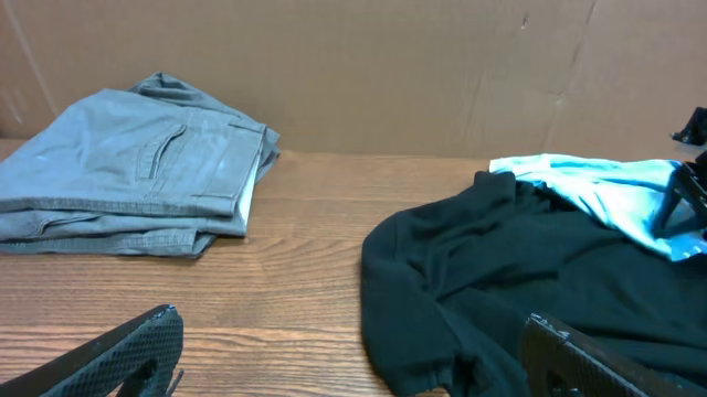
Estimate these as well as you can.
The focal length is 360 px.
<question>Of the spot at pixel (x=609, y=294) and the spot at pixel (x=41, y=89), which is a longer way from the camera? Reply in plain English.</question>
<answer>The spot at pixel (x=41, y=89), it's more distant.</answer>
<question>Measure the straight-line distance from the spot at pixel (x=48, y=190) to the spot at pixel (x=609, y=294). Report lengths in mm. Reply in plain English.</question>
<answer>My estimate is 549 mm.</answer>
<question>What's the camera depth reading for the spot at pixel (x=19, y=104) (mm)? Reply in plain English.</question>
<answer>558 mm from the camera.</answer>
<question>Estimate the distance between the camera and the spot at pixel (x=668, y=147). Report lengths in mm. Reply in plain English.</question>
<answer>Its depth is about 638 mm.</answer>
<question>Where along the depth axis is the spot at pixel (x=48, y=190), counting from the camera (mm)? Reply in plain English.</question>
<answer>349 mm or so.</answer>
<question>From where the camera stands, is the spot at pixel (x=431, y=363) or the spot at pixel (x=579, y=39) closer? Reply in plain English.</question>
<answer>The nearer one is the spot at pixel (x=431, y=363).</answer>
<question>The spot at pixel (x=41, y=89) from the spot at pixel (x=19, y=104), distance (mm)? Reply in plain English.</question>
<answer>My estimate is 49 mm.</answer>
